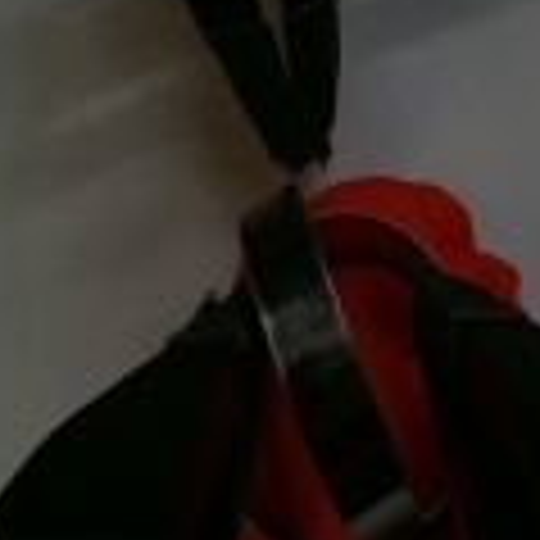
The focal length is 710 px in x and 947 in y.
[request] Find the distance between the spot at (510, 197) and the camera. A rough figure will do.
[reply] 19 centimeters
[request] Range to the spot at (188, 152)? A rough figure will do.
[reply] 22 centimeters
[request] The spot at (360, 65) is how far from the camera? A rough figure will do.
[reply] 21 centimeters
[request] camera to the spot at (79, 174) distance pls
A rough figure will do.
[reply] 22 centimeters
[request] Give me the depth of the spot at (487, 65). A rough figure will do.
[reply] 20 centimeters
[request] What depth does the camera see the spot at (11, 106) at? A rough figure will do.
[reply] 24 centimeters
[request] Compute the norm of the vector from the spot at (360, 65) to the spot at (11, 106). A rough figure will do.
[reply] 12 centimeters
